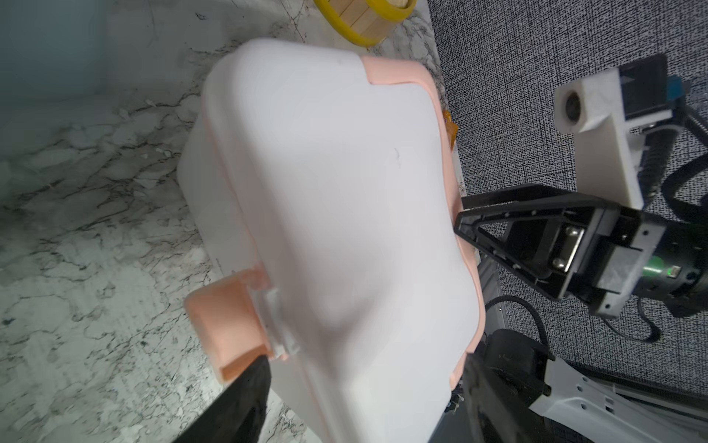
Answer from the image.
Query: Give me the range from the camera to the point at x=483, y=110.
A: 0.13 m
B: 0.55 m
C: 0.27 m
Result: B
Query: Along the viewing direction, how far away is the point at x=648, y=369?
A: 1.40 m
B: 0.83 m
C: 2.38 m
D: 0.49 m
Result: D
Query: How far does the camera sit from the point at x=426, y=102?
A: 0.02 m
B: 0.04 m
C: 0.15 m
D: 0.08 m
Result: C
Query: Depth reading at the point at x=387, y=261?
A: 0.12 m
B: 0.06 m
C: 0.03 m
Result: A
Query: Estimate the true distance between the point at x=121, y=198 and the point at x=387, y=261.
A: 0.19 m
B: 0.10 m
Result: A
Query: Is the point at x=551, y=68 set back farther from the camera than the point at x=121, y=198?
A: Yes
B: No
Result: A
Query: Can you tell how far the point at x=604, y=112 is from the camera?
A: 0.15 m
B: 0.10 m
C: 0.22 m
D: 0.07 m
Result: A
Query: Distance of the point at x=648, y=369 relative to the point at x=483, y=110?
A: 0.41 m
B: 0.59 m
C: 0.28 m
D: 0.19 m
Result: B
